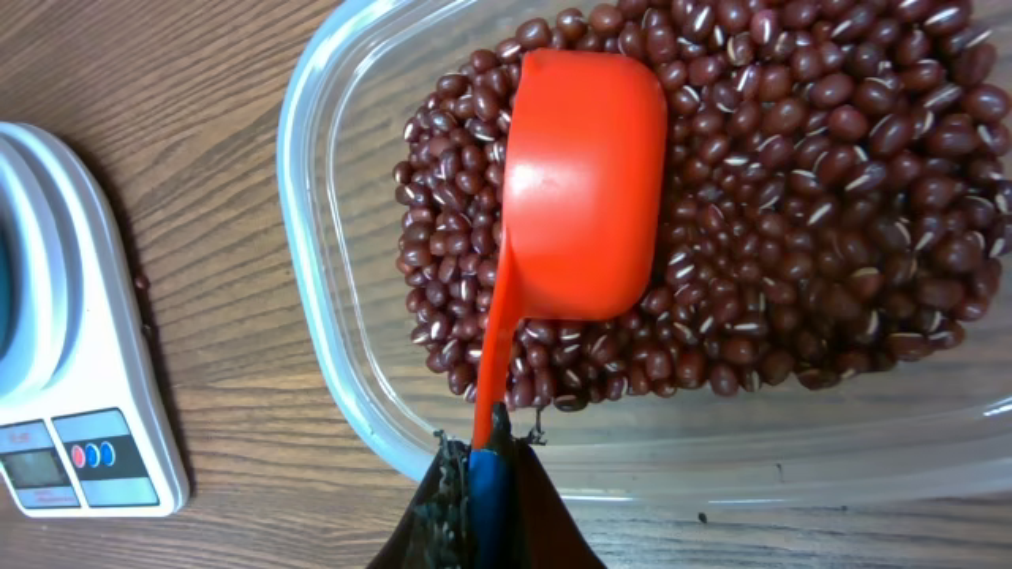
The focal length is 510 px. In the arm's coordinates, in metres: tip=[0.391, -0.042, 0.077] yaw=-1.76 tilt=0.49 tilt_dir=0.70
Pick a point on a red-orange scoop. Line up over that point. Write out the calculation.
Red-orange scoop: at (585, 152)
Where the gripper would land: (549, 415)
Gap right in the picture ≈ 0.010 m
Gap up in the picture ≈ 0.059 m
Picture right, in the arm's axes = (cos(yaw), sin(yaw)) = (cos(-1.76), sin(-1.76)) = (-0.188, -0.982)
Picture up, in the arm's axes = (-sin(yaw), cos(yaw)) = (0.982, -0.188)
Move = gap right · picture right + gap up · picture up = 0.010 · (-0.188, -0.982) + 0.059 · (0.982, -0.188) = (0.056, -0.021) m
Goal = tip + move = (0.391, -0.042) + (0.056, -0.021) = (0.447, -0.063) m
Length of the move = √(0.056² + (-0.021)²) = 0.060 m
Lined up to begin with (within 0.02 m)? 0.060 ≥ 0.02, so no
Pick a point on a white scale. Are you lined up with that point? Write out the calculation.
White scale: at (89, 452)
Where the gripper would land: (549, 415)
Gap right in the picture ≈ -0.269 m
Gap up in the picture ≈ -0.080 m
Picture right, in the arm's axes = (cos(yaw), sin(yaw)) = (cos(-1.76), sin(-1.76)) = (-0.188, -0.982)
Picture up, in the arm's axes = (-sin(yaw), cos(yaw)) = (0.982, -0.188)
Move = gap right · picture right + gap up · picture up = -0.269 · (-0.188, -0.982) + (-0.080) · (0.982, -0.188) = (-0.028, 0.279) m
Goal = tip + move = (0.391, -0.042) + (-0.028, 0.279) = (0.363, 0.237) m
Length of the move = √((-0.028)² + 0.279²) = 0.280 m
Lined up (within 0.02 m)? 0.280 ≥ 0.02, so no
